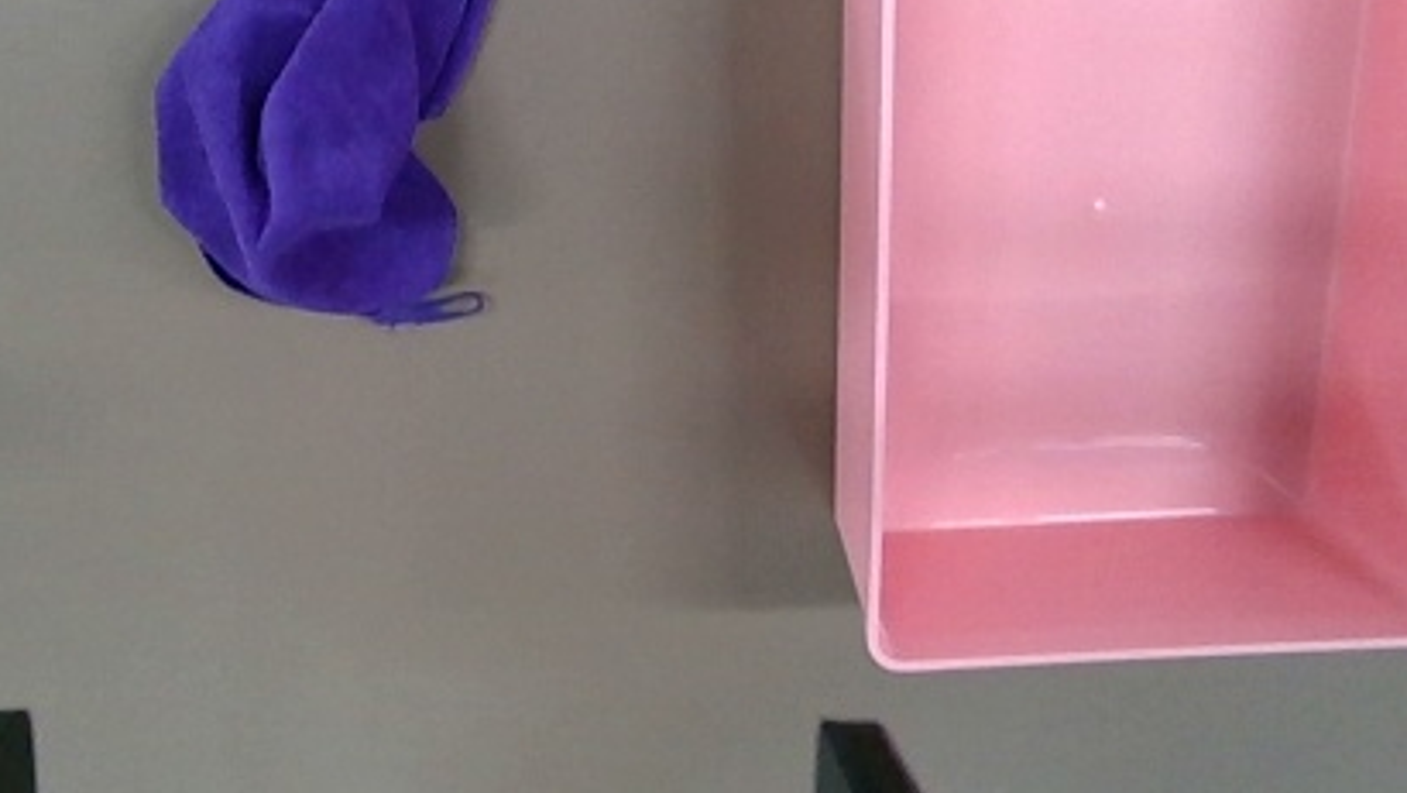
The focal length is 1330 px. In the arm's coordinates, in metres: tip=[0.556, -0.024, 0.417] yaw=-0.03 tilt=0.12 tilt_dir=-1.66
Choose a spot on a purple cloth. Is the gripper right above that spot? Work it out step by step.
Purple cloth: pixel (331, 115)
Where the gripper would land: (497, 171)
Gap right in the picture ≈ -0.061 m
Gap up in the picture ≈ 0.035 m
Picture right, in the arm's axes = (cos(yaw), sin(yaw)) = (cos(-0.03), sin(-0.03)) = (1.000, -0.030)
Picture up, in the arm's axes = (-sin(yaw), cos(yaw)) = (0.030, 1.000)
Move = gap right · picture right + gap up · picture up = -0.061 · (1.000, -0.030) + 0.035 · (0.030, 1.000) = (-0.060, 0.037) m
Target = tip + move = (0.556, -0.024) + (-0.060, 0.037) = (0.496, 0.013) m
Distance to move = √((-0.060)² + 0.037²) = 0.070 m
Lined up (within 0.02 m)? 0.070 ≥ 0.02, so no
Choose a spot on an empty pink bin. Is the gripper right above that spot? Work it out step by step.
Empty pink bin: pixel (863, 224)
Where the gripper would land: (497, 171)
Gap right in the picture ≈ 0.141 m
Gap up in the picture ≈ -0.012 m
Picture right, in the arm's axes = (cos(yaw), sin(yaw)) = (cos(-0.03), sin(-0.03)) = (1.000, -0.030)
Picture up, in the arm's axes = (-sin(yaw), cos(yaw)) = (0.030, 1.000)
Move = gap right · picture right + gap up · picture up = 0.141 · (1.000, -0.030) + (-0.012) · (0.030, 1.000) = (0.141, -0.016) m
Target = tip + move = (0.556, -0.024) + (0.141, -0.016) = (0.697, -0.040) m
Distance to move = √(0.141² + (-0.016)²) = 0.142 m
Lined up (within 0.02 m)? 0.142 ≥ 0.02, so no
